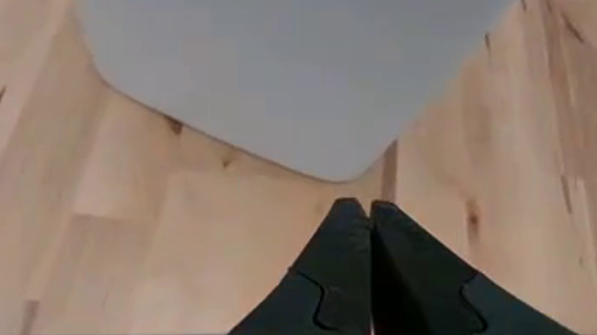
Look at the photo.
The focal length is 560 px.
**Question:** Nearer to camera: the point at column 516, row 258, or the point at column 203, row 64?
**Answer:** the point at column 203, row 64

**Question:** Range to the point at column 112, row 76 (inches)?
**Answer:** 12.4 inches

**Question:** Tell me how far it is between the point at column 102, row 198 and the point at column 112, row 76. Measure in inches.
**Answer:** 2.7 inches

**Question:** Along the viewing direction, how far away is the point at column 129, row 150 (inches)?
**Answer:** 12.4 inches

